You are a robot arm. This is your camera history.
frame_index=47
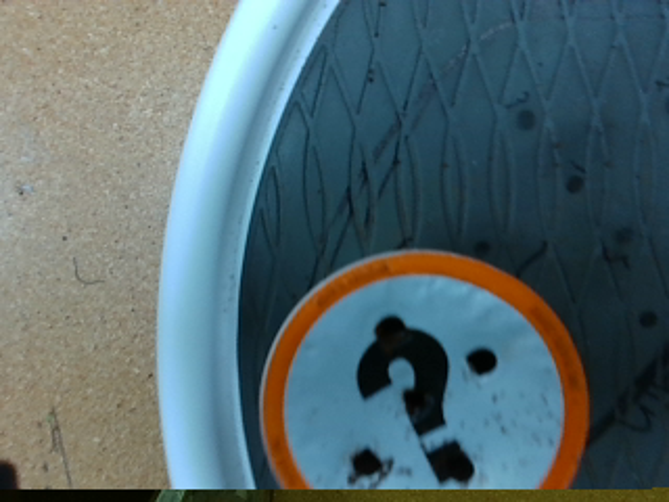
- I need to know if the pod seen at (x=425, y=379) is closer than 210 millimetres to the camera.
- yes
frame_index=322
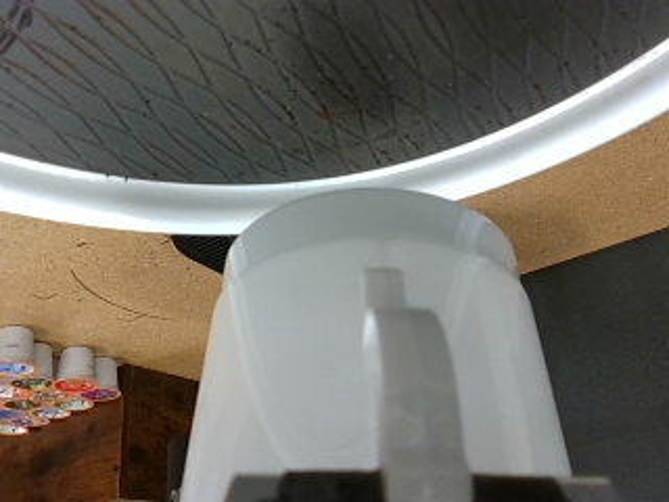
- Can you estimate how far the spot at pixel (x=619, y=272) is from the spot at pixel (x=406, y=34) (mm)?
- around 608 millimetres
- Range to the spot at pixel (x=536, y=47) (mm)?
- around 173 millimetres
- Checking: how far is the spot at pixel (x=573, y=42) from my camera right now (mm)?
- around 173 millimetres
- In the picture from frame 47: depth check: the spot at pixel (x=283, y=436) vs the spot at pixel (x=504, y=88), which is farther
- the spot at pixel (x=504, y=88)
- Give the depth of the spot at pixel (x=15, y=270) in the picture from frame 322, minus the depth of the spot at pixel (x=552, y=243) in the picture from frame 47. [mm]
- 465 millimetres
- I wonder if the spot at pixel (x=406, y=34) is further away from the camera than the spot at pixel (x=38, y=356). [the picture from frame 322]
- no
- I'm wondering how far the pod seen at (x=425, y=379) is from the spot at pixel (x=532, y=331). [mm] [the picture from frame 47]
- around 18 millimetres
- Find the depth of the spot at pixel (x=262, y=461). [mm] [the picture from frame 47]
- around 147 millimetres
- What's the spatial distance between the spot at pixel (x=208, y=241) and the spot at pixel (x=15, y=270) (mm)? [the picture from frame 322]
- around 206 millimetres
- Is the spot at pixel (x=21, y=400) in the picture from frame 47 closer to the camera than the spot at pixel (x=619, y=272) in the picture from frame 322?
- yes
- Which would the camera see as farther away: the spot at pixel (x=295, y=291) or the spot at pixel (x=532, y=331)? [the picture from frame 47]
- the spot at pixel (x=295, y=291)
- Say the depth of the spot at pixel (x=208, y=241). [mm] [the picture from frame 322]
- around 537 millimetres
